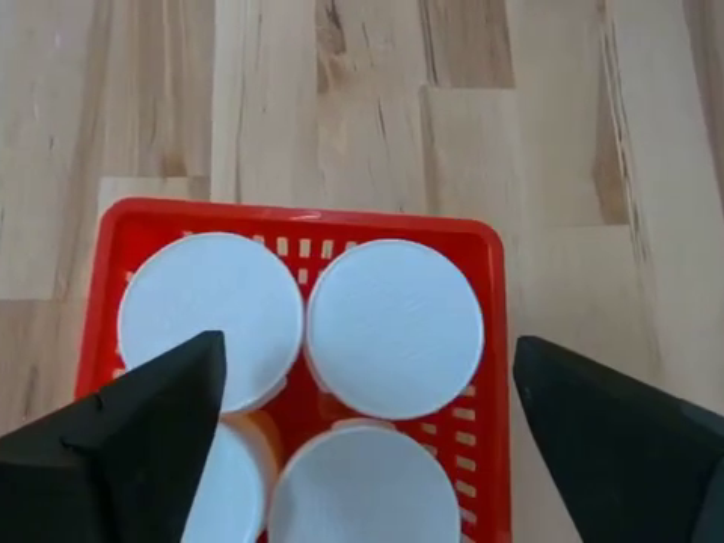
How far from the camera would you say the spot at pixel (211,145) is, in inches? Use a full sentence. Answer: The spot at pixel (211,145) sits 8 in from the camera.
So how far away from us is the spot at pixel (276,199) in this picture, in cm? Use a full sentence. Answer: The range from the camera to the spot at pixel (276,199) is 20 cm.
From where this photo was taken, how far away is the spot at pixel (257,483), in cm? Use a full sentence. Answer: The depth of the spot at pixel (257,483) is 11 cm.
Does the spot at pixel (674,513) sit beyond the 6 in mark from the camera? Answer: no
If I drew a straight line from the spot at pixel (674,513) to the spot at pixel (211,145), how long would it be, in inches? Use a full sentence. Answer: Going straight from the spot at pixel (674,513) to the spot at pixel (211,145) covers 7 in.
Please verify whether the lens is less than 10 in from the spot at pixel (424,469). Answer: yes
